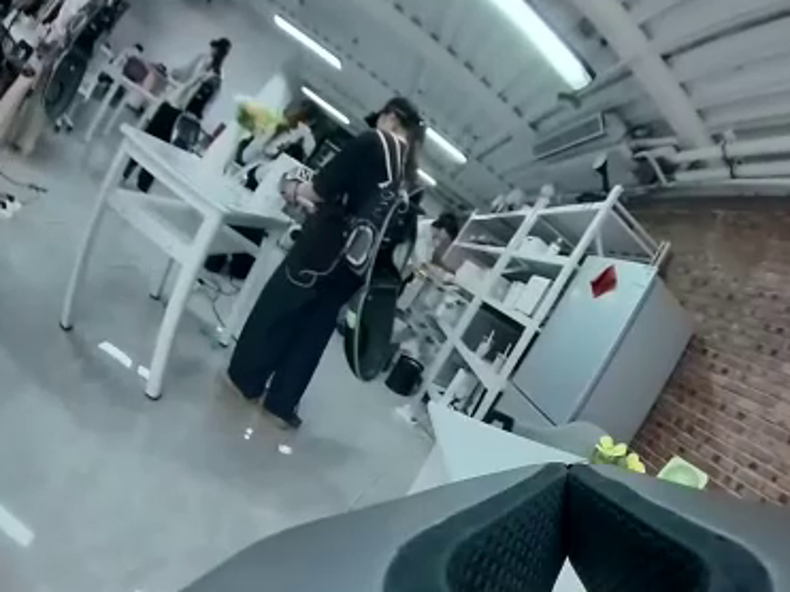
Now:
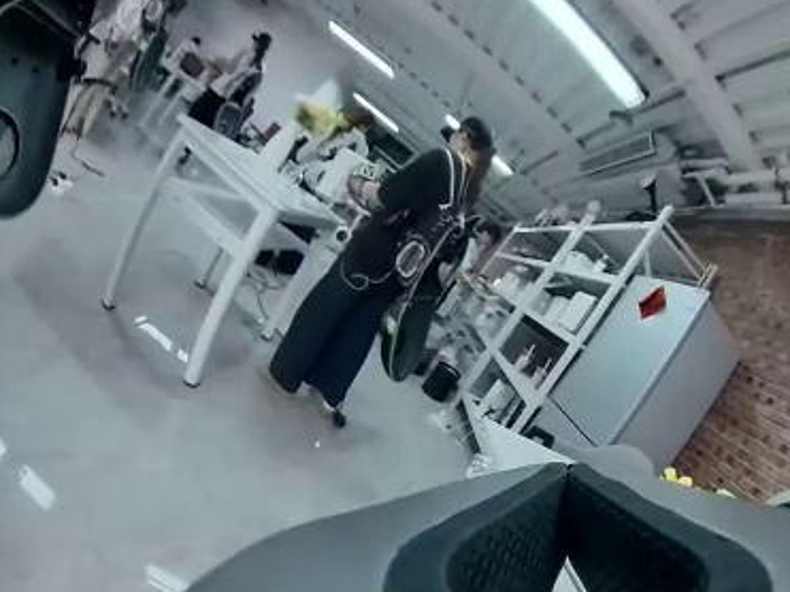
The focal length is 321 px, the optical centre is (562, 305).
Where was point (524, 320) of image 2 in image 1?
[483, 307]
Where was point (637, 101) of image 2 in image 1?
[584, 82]
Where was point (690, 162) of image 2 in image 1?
[641, 142]
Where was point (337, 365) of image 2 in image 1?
[296, 365]
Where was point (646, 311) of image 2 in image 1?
[598, 290]
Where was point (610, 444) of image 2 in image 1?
[569, 422]
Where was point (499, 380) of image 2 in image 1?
[461, 368]
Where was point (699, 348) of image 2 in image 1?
[651, 322]
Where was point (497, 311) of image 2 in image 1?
[456, 301]
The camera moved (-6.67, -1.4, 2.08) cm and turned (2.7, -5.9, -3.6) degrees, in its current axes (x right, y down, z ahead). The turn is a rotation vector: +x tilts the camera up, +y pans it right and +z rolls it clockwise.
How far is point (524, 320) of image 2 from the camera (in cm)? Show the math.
Match in image 1: (483, 307)
Lens distortion: small
Without the rotation = (483, 307) rotated by (-2.7, 5.9, 3.6) degrees = (517, 318)
Shift in x = 517 − 524 = -7 px, too small to triangulate
Depth ≈ 261.5 cm
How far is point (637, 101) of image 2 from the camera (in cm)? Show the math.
Match in image 1: (584, 82)
Lens distortion: too large to triangulate
Depth ≈ 188.1 cm
